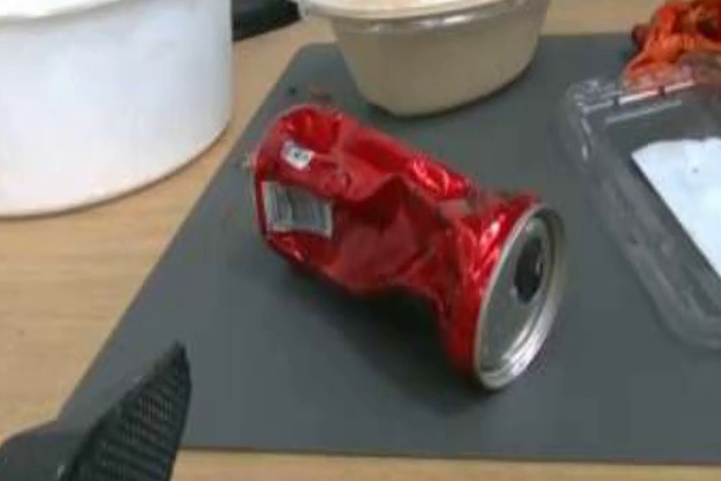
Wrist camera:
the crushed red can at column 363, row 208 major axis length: 13.3 cm.
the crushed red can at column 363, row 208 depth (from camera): 25.9 cm.
